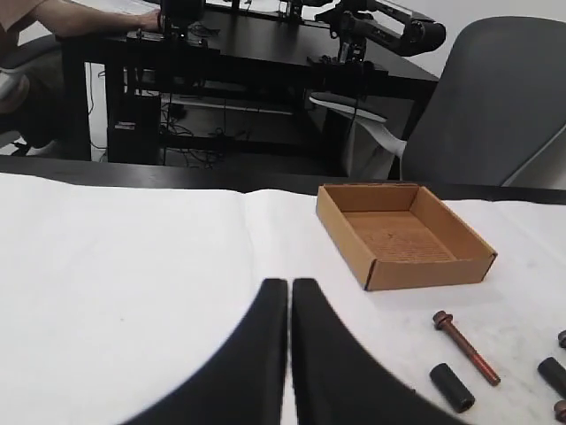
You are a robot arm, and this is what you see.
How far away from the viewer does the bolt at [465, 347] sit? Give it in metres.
approximately 0.387 m
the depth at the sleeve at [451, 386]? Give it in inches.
approximately 13.4 in
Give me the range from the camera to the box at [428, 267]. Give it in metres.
approximately 0.450 m
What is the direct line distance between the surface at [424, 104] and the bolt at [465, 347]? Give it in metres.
approximately 1.202 m
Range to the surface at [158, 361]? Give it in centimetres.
approximately 33.2 cm
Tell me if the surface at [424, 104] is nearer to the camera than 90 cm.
nope
